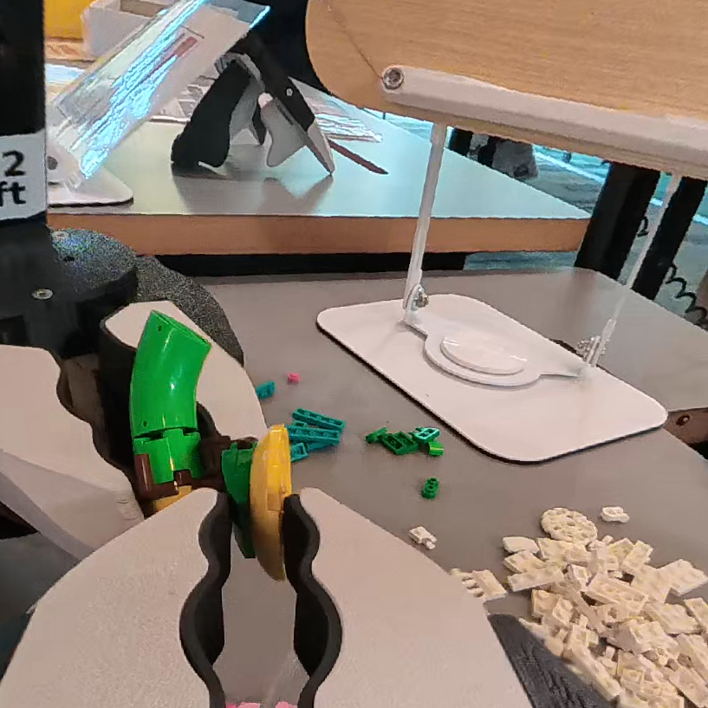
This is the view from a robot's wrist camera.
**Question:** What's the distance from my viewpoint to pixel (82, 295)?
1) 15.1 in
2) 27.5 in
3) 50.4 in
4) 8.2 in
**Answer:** 4)

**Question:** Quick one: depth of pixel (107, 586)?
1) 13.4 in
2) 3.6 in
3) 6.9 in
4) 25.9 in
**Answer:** 2)

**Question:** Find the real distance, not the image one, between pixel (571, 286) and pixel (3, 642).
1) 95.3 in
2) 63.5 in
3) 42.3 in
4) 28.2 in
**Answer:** 4)

